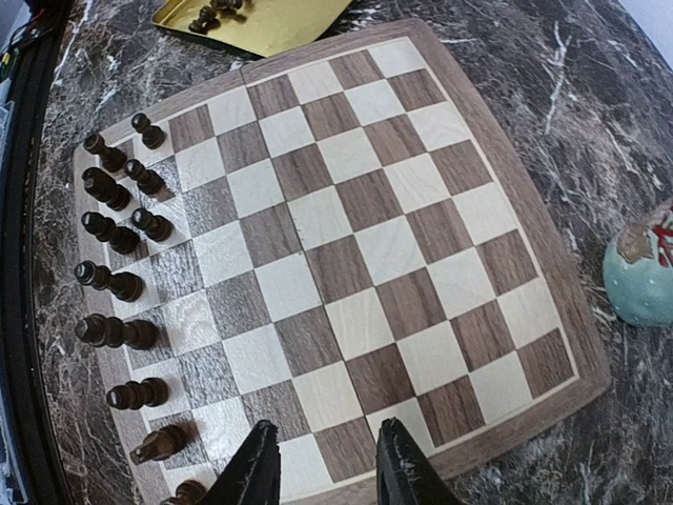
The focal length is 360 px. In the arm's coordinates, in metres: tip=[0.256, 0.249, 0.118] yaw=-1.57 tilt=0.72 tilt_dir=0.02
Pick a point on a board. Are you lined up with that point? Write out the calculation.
Board: at (363, 267)
Going straight down, the gripper lands at: (331, 400)
Error right in the image ≈ 0.016 m
Error up in the image ≈ 0.069 m
Image right, in the arm's axes = (cos(yaw), sin(yaw)) = (cos(-1.57), sin(-1.57)) = (0.001, -1.000)
Image up, in the arm's axes = (-sin(yaw), cos(yaw)) = (1.000, 0.001)
Move = error right × image right + error up × image up = 0.016 × (0.001, -1.000) + 0.069 × (1.000, 0.001) = (0.069, -0.016) m
Target = tip + move = (0.256, 0.249) + (0.069, -0.016) = (0.325, 0.233) m
Length of the move = √(0.069² + (-0.016)²) = 0.071 m
Lined up (within 0.02 m)? 0.071 ≥ 0.02, so no
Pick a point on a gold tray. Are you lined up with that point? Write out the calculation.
Gold tray: at (267, 26)
Going straight down, the gripper lands at: (331, 400)
Error right in the image ≈ -0.054 m
Error up in the image ≈ 0.288 m
Image right, in the arm's axes = (cos(yaw), sin(yaw)) = (cos(-1.57), sin(-1.57)) = (0.001, -1.000)
Image up, in the arm's axes = (-sin(yaw), cos(yaw)) = (1.000, 0.001)
Move = error right × image right + error up × image up = -0.054 × (0.001, -1.000) + 0.288 × (1.000, 0.001) = (0.288, 0.054) m
Target = tip + move = (0.256, 0.249) + (0.288, 0.054) = (0.544, 0.303) m
Length of the move = √(0.288² + 0.054²) = 0.293 m
Lined up (within 0.02 m)? 0.293 ≥ 0.02, so no
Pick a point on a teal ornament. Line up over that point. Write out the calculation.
Teal ornament: at (638, 255)
Going straight down, the gripper lands at: (331, 400)
Error right in the image ≈ 0.190 m
Error up in the image ≈ 0.068 m
Image right, in the arm's axes = (cos(yaw), sin(yaw)) = (cos(-1.57), sin(-1.57)) = (0.001, -1.000)
Image up, in the arm's axes = (-sin(yaw), cos(yaw)) = (1.000, 0.001)
Move = error right × image right + error up × image up = 0.190 × (0.001, -1.000) + 0.068 × (1.000, 0.001) = (0.068, -0.190) m
Target = tip + move = (0.256, 0.249) + (0.068, -0.190) = (0.324, 0.059) m
Length of the move = √(0.068² + (-0.190)²) = 0.202 m
Already lined up (within 0.02 m)? 0.202 ≥ 0.02, so no
